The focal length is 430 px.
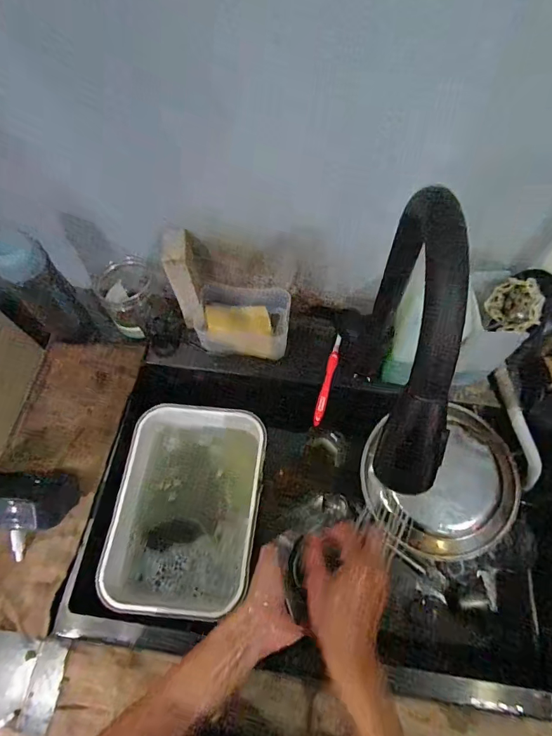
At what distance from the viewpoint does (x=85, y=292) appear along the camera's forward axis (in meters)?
0.661

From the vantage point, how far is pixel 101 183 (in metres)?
0.631

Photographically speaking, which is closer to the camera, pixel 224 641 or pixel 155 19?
pixel 224 641

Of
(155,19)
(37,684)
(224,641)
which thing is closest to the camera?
(224,641)

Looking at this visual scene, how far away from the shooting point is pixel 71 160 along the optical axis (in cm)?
58.4

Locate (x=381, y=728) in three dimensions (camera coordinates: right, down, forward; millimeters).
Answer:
(95, 325, 386)

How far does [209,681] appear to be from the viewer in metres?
0.426

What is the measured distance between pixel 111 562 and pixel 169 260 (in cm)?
43.7

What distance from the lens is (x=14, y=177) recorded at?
522 mm

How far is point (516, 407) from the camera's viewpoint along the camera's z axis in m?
0.640

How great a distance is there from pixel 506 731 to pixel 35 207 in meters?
0.840

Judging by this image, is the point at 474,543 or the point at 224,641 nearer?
the point at 224,641

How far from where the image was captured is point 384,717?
1.289 ft

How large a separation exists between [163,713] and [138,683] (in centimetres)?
10.6

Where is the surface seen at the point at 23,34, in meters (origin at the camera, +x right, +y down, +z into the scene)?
(-0.286, -0.377, 0.483)

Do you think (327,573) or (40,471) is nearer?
(327,573)

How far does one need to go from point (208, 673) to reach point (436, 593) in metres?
0.445

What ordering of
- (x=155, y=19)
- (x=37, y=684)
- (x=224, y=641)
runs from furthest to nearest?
1. (x=155, y=19)
2. (x=37, y=684)
3. (x=224, y=641)

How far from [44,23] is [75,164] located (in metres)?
0.152

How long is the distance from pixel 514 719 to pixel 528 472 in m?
0.330

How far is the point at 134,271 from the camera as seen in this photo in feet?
2.273

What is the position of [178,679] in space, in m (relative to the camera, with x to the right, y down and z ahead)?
(-0.096, 0.308, 0.422)

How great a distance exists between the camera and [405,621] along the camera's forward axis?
0.692 meters
